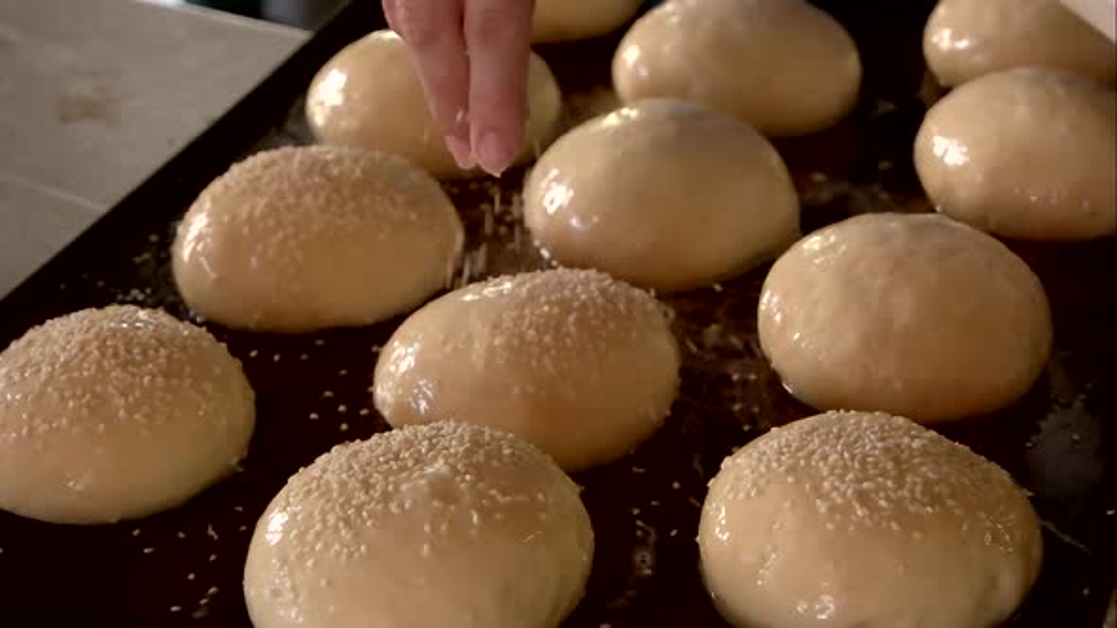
Kindly provide the distance between pixel 858,120 and pixel 780,229. I need it in centimetres. Digits only.
=> 9.5
So how far away from us is the bread dough ball at pixel 536,362 in this picture (centimetres)? Digits only.
=> 70.5
What is the depth value of pixel 780,229 (centimetres)? Digits only.
=> 79.9
the camera and pixel 744,400 less than 30 cm apart? Return a boolean.
=> false
